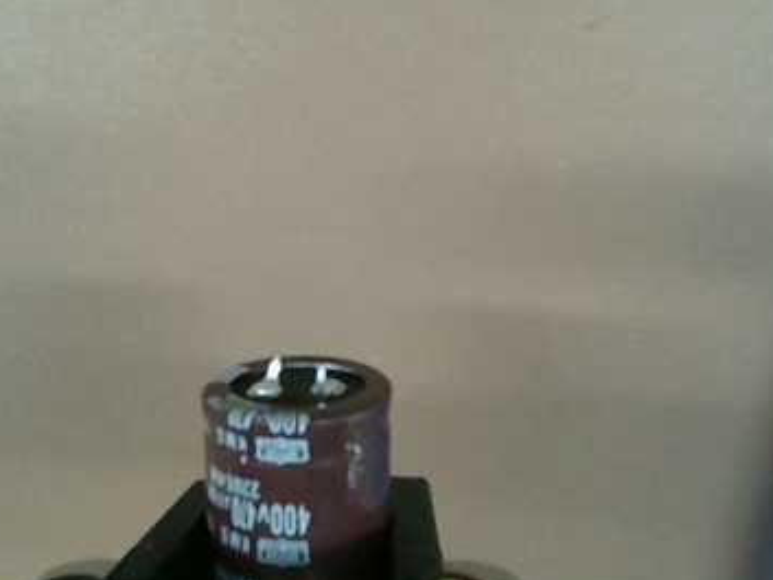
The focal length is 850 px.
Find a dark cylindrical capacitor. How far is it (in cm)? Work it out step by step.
Location: (296, 423)
Edge pixels: (209, 524), (388, 524)
Span in pixels = 388 - 209 = 179 px
True span ≈ 2.7 cm
Depth = focal length × true span / span in pixels = 850 × 2.7 / 179 = 12.8 cm
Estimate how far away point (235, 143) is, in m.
0.250
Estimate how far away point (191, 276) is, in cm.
25.7
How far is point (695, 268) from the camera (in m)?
0.250
